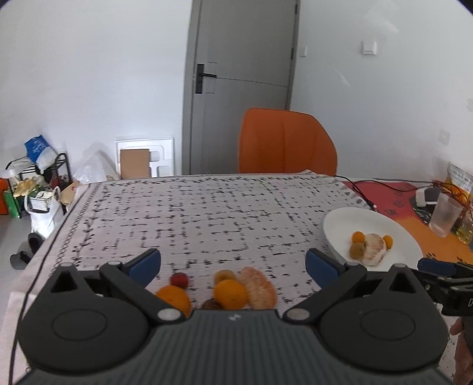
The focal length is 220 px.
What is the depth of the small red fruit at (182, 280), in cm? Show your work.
True size ≈ 2.4 cm
Edges: (170, 276), (189, 283)
Size in pixels = √((189 - 170)² + (283 - 276)²) = 20 px
Depth = focal length · true size / size in pixels = 220 · 2.4 / 20 = 26.4 cm
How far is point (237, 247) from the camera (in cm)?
32.8
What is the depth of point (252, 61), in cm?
148.3
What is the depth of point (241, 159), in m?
0.74
